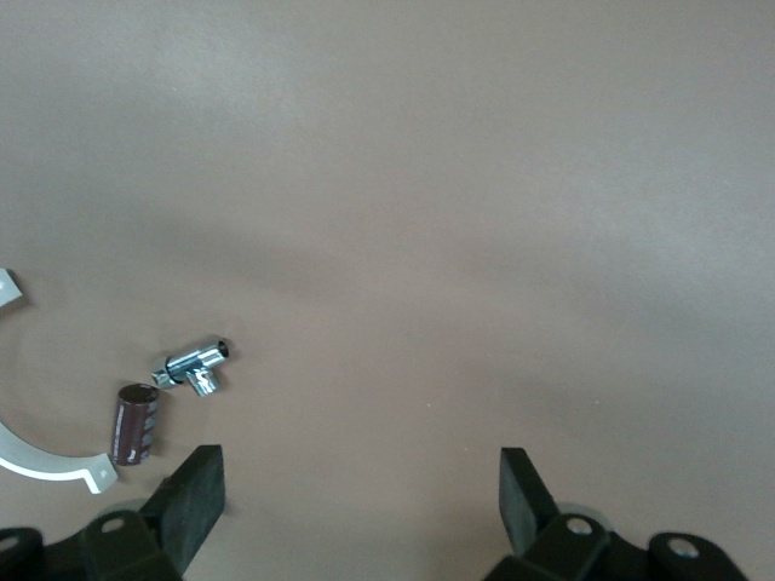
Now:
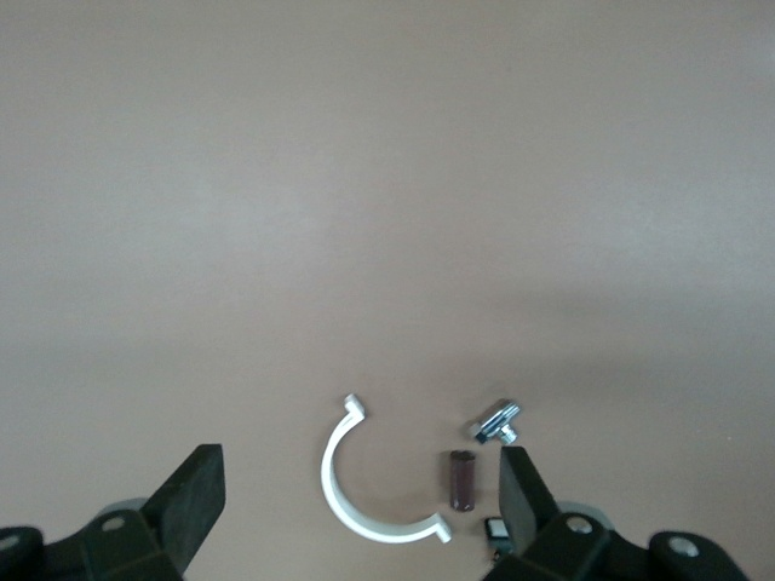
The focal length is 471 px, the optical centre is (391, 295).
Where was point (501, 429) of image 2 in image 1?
[195, 374]
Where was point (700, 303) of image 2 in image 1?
[521, 288]
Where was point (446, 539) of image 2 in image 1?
[94, 490]
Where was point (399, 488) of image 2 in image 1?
[57, 409]
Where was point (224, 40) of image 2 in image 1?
out of view
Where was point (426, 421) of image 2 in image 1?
[106, 335]
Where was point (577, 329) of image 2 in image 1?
[338, 272]
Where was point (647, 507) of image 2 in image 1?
[372, 523]
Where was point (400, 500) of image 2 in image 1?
[57, 424]
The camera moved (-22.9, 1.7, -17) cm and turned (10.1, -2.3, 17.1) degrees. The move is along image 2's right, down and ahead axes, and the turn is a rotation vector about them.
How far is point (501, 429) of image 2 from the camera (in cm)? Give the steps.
Match in image 1: (195, 374)
Lens distortion: small
With the camera's turn undone = (195, 374) rotated by (-10.1, 2.3, -17.1) degrees = (252, 515)
Disparity in x = 252 - 501 = -249 px
Pixels from centre = 252 - 391 = -139 px
Depth = (focal length * move right - pixels from centre * move ahead) / disparity = (471 * (-22.9) - (-139) * (-17)) / (-249) = (-10785.9 - 2363) / (-249) = -13148.9 / (-249) = 52.8 cm
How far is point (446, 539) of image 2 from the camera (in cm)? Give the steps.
Match in image 1: (94, 490)
Lens distortion: small
With the camera's turn undone = (94, 490) rotated by (-10.1, 2.3, -17.1) degrees = (177, 676)
Disparity in x = 177 - 446 = -269 px
Pixels from centre = 177 - 391 = -214 px
Depth = (focal length * move right - pixels from centre * move ahead) / disparity = (471 * (-22.9) - (-214) * (-17)) / (-269) = (-10785.9 - 3638) / (-269) = -14423.9 / (-269) = 53.6 cm
